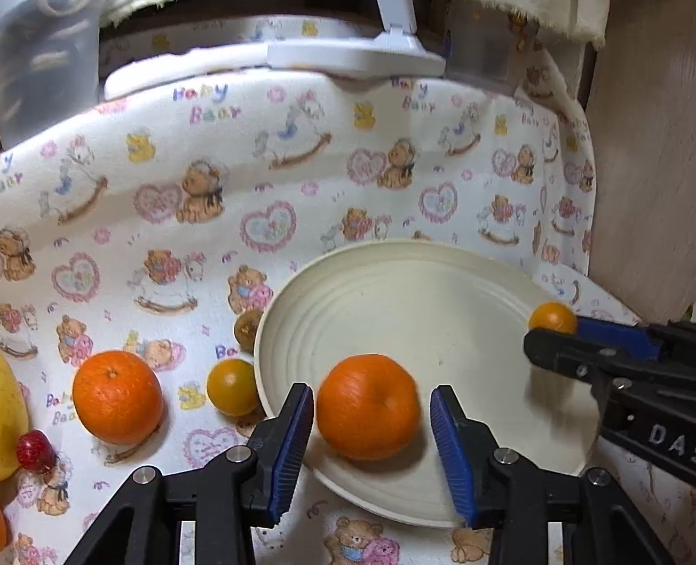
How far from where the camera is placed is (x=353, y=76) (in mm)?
166

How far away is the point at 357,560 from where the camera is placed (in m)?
0.098

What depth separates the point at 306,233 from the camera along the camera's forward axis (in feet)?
0.707

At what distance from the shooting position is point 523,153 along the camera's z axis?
0.829 feet

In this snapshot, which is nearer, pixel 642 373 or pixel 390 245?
pixel 642 373

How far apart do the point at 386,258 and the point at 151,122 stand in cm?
17.8

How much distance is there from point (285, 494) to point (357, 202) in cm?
18.7

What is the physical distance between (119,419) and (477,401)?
7.19 inches

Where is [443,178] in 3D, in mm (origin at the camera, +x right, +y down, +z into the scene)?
(74, -83, 243)

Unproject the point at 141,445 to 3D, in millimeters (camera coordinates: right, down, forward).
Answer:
(-110, 81, 131)

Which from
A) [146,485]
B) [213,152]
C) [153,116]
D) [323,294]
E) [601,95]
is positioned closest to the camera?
[146,485]

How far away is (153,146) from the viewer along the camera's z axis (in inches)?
5.59

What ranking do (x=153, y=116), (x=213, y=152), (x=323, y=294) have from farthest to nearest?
(x=323, y=294)
(x=213, y=152)
(x=153, y=116)

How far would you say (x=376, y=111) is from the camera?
0.625ft

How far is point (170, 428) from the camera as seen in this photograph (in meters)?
0.141

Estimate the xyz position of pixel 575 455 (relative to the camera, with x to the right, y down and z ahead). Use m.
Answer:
(0.107, 0.080, 0.111)

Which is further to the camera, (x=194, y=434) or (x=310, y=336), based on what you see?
(x=310, y=336)

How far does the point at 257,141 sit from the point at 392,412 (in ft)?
0.511

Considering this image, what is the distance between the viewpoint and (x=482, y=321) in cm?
20.6

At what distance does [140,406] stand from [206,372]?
5.3cm

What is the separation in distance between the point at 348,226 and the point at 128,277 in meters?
0.152

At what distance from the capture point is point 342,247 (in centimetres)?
22.6

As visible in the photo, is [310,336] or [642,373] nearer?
[642,373]
